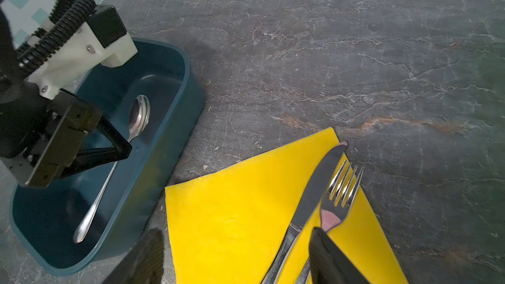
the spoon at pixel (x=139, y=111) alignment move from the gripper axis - 120 mm to the left / 38 mm down.
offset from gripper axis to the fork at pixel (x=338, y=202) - 97 mm to the right / 73 mm down.
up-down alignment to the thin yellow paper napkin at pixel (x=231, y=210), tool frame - 102 mm down.
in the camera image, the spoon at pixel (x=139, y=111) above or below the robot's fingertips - Above.
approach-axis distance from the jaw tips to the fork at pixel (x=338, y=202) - 90 mm.
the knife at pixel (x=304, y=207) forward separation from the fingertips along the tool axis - 93 mm.
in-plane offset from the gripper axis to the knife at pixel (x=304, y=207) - 68 mm to the right / 82 mm down.
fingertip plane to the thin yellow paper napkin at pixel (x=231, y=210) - 108 mm.
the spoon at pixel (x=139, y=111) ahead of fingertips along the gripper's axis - 201 mm.
